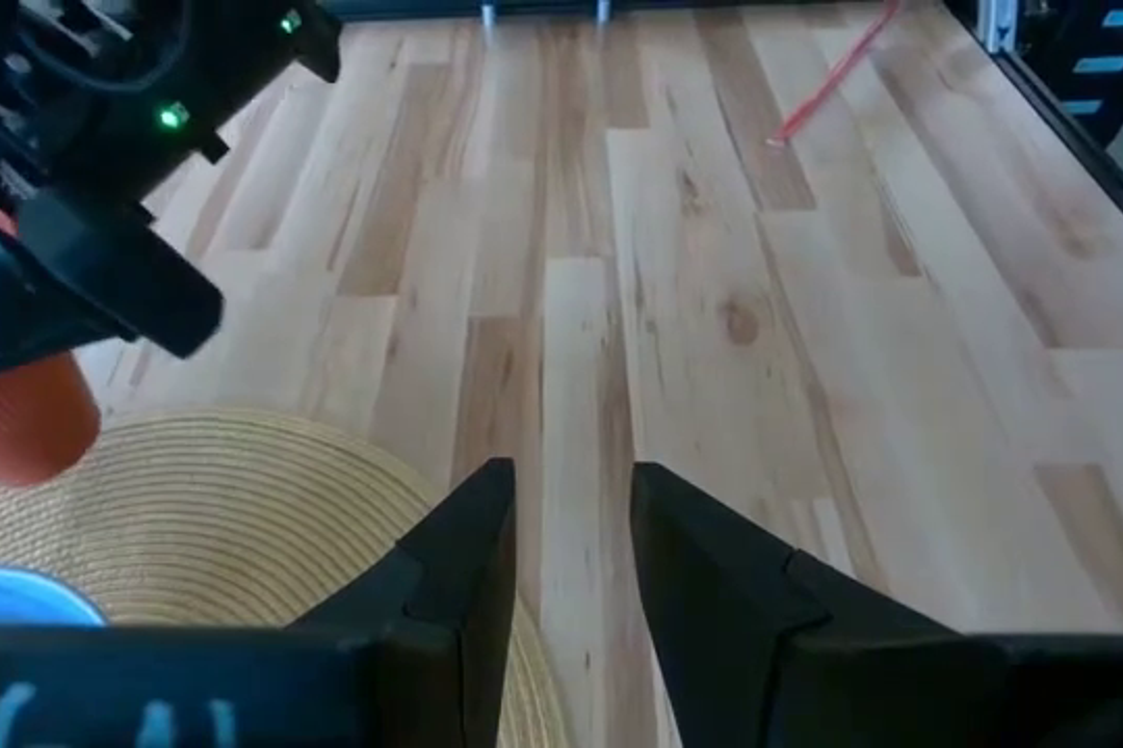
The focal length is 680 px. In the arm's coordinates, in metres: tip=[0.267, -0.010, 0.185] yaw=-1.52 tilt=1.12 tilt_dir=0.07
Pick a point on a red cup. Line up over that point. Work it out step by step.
Red cup: pixel (30, 406)
Where the gripper would land: below the image
Offset right in the image ≈ -0.207 m
Offset up in the image ≈ 0.113 m
Image right, in the arm's axes = (cos(yaw), sin(yaw)) = (cos(-1.52), sin(-1.52)) = (0.051, -0.999)
Image up, in the arm's axes = (-sin(yaw), cos(yaw)) = (0.999, 0.051)
Move = offset right × image right + offset up × image up = -0.207 × (0.051, -0.999) + 0.113 × (0.999, 0.051) = (0.102, 0.213) m
New position = tip + move = (0.267, -0.010) + (0.102, 0.213) = (0.369, 0.203) m
Distance to move = √(0.102² + 0.213²) = 0.236 m
Already lined up (within 0.02 m)? 0.236 ≥ 0.02, so no
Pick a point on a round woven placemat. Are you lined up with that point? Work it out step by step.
Round woven placemat: pixel (223, 510)
Where the gripper would land: below the image
Offset right in the image ≈ -0.158 m
Offset up in the image ≈ 0.115 m
Image right, in the arm's axes = (cos(yaw), sin(yaw)) = (cos(-1.52), sin(-1.52)) = (0.051, -0.999)
Image up, in the arm's axes = (-sin(yaw), cos(yaw)) = (0.999, 0.051)
Move = offset right × image right + offset up × image up = -0.158 × (0.051, -0.999) + 0.115 × (0.999, 0.051) = (0.107, 0.164) m
New position = tip + move = (0.267, -0.010) + (0.107, 0.164) = (0.374, 0.154) m
Distance to move = √(0.107² + 0.164²) = 0.196 m
Lined up (within 0.02 m)? 0.196 ≥ 0.02, so no
